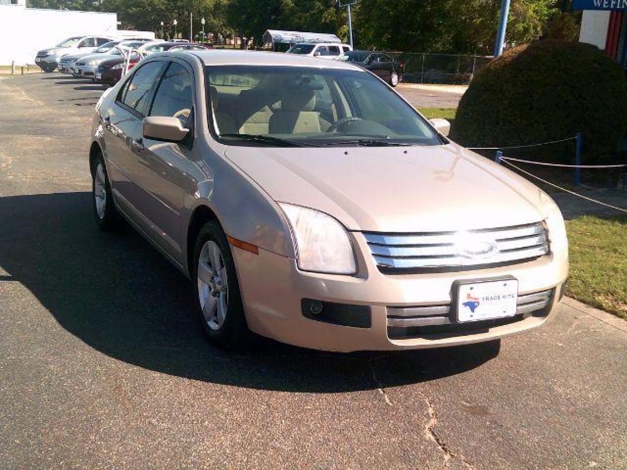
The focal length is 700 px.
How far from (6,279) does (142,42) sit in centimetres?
2491

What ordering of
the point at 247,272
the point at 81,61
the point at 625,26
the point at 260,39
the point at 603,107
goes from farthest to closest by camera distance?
the point at 260,39, the point at 81,61, the point at 625,26, the point at 603,107, the point at 247,272

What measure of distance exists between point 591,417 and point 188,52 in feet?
12.5

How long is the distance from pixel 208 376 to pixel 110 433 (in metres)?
0.70

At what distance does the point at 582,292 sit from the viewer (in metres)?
5.41

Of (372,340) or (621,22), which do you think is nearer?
(372,340)

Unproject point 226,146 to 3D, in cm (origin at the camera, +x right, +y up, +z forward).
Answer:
(-53, 54, 429)

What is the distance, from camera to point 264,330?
367 centimetres

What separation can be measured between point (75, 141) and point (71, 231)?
6629 mm

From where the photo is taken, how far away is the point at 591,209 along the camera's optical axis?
8133mm

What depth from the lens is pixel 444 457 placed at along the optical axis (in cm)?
312

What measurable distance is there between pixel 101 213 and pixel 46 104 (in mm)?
14376

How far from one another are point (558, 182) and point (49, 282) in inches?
278

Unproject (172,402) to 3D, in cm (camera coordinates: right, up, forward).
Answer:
(-70, -83, 348)

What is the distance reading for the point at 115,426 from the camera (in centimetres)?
324

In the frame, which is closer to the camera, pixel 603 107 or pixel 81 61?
pixel 603 107

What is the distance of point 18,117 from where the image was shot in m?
16.1

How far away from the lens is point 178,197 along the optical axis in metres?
4.48

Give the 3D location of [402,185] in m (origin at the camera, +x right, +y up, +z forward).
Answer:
(0.49, 0.27, 3.86)

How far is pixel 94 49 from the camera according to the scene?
32.1 m

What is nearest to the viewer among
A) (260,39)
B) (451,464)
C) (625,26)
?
(451,464)

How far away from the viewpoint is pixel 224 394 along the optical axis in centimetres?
357

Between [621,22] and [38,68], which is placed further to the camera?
[38,68]
